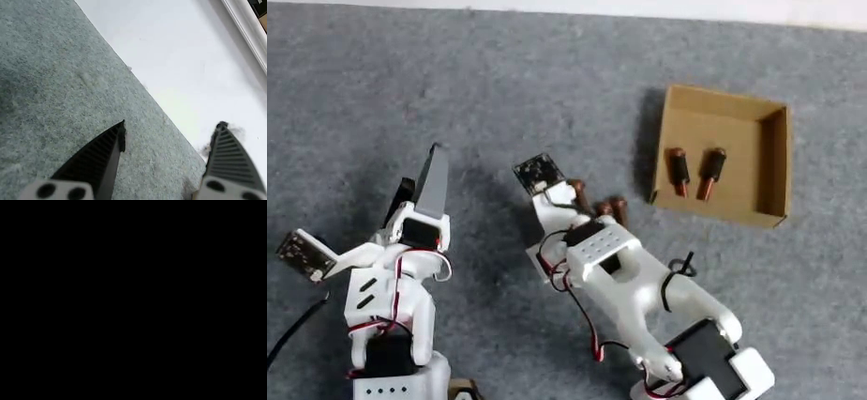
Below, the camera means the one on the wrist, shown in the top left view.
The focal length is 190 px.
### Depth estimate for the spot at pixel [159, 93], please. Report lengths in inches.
19

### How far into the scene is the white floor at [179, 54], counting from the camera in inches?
17

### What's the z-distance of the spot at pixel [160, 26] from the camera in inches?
16

